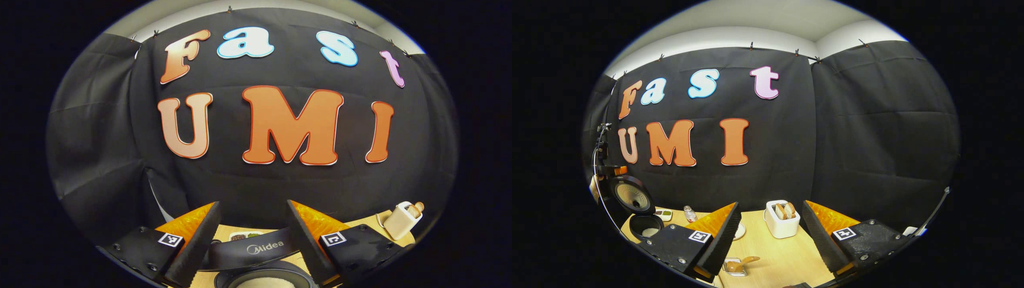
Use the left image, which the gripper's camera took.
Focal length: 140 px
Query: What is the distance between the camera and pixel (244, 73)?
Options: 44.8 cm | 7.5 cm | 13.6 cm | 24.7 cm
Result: 44.8 cm
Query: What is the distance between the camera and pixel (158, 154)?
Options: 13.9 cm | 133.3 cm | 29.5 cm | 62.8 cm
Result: 62.8 cm
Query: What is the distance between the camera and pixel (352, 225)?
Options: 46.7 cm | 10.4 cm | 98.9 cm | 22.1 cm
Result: 46.7 cm
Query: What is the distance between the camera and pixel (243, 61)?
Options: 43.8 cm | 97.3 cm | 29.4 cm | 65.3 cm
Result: 43.8 cm
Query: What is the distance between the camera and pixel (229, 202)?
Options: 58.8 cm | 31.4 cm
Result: 58.8 cm
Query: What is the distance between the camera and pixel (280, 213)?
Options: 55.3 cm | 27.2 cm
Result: 55.3 cm
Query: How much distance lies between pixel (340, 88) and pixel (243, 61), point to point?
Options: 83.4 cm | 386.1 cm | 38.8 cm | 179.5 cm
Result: 38.8 cm
